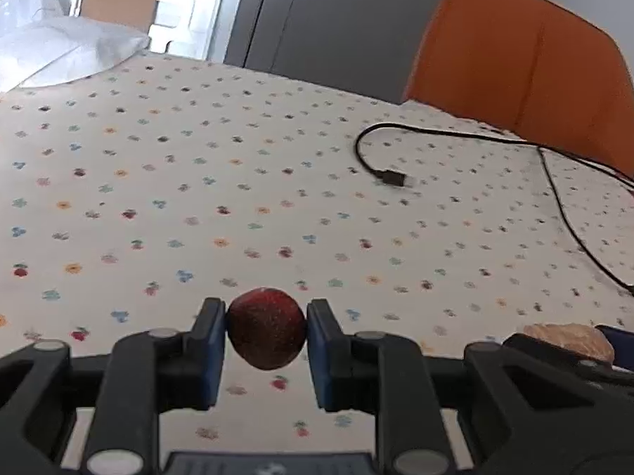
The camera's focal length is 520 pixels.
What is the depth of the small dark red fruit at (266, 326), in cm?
14.8
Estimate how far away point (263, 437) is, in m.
0.19
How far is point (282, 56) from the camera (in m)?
1.75
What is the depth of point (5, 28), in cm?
135.3
